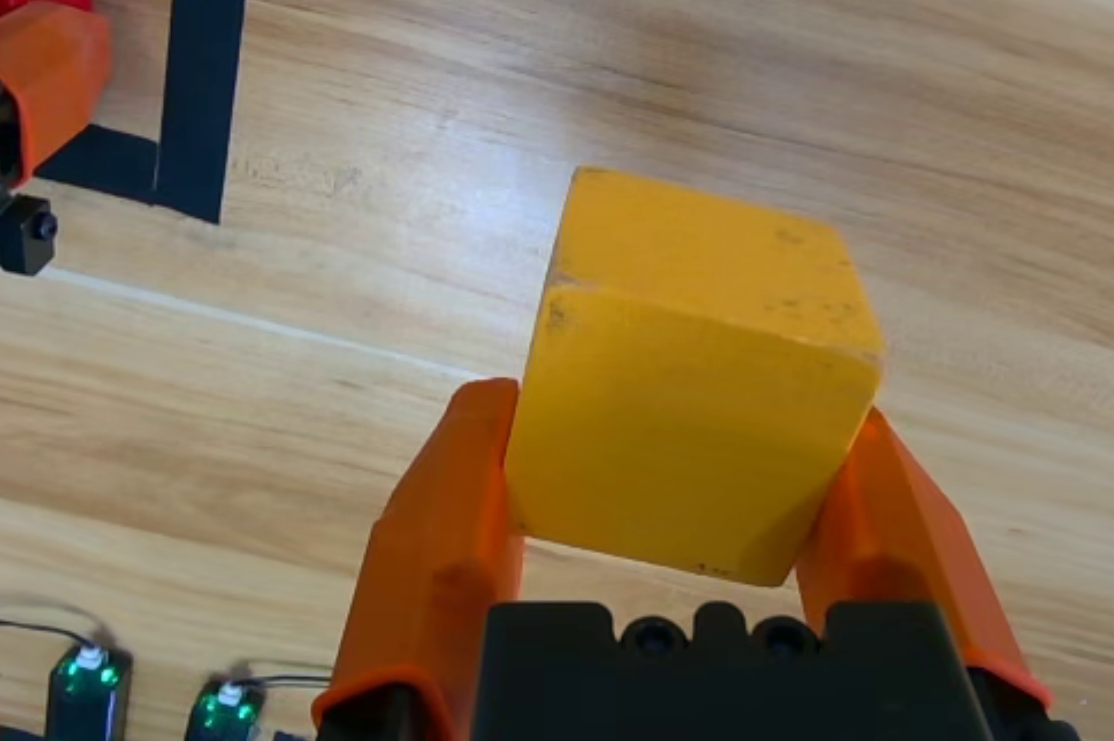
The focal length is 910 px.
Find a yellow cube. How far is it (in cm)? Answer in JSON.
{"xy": [705, 364], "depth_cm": 11.1}
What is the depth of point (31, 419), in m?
0.30
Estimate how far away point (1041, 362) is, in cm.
29.1
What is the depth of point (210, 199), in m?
0.27
